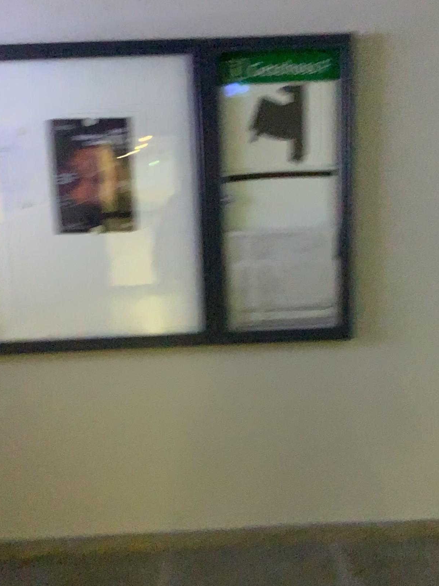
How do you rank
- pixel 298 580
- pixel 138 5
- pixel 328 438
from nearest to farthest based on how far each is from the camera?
pixel 138 5
pixel 298 580
pixel 328 438

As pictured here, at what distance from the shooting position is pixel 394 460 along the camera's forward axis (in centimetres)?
239

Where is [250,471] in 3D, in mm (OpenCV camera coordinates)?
(126, 731, 2408)

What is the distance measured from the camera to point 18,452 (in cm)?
240

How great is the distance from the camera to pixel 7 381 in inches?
92.2

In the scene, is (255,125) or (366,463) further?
(366,463)

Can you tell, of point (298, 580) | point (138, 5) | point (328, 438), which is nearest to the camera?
point (138, 5)

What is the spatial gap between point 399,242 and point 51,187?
4.41ft

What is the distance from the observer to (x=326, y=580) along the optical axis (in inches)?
85.7

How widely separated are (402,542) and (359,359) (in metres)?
0.77

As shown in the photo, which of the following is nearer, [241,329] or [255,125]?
[255,125]

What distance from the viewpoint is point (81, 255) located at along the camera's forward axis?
223cm

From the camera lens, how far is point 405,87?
2090mm

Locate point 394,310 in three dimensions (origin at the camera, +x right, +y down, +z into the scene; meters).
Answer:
(0.69, 0.07, 2.26)

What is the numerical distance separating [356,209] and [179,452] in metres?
1.20

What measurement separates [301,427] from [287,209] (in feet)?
2.90

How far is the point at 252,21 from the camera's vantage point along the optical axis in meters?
2.05

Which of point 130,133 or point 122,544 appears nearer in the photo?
point 130,133

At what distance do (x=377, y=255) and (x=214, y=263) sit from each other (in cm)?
63

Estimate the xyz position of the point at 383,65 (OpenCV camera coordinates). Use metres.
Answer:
(0.60, -0.84, 2.08)

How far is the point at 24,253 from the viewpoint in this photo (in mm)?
2232

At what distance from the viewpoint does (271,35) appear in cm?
205

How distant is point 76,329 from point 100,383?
0.24 metres
